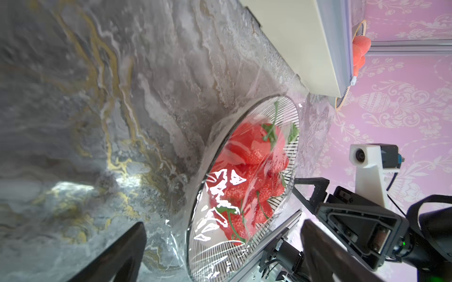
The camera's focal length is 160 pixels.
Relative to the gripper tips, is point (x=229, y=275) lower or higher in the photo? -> Lower
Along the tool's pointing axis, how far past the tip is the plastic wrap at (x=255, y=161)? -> Approx. 62 millimetres
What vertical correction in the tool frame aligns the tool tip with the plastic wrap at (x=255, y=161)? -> Up: 3 millimetres
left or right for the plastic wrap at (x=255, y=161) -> Right
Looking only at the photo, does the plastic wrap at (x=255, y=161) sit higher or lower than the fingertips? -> Higher
